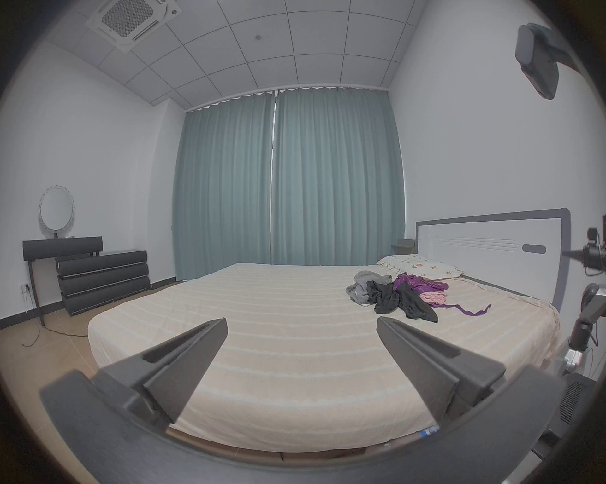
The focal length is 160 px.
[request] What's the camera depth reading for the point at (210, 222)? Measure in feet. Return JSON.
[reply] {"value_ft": 6.9}
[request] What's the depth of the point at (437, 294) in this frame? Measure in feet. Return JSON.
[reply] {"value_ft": 2.0}
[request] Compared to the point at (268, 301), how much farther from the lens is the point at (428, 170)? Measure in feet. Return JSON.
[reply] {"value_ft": 1.8}
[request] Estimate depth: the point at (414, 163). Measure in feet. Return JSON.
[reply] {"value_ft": 5.0}
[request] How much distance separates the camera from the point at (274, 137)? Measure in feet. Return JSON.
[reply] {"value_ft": 6.3}
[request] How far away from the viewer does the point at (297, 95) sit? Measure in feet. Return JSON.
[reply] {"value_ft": 6.1}
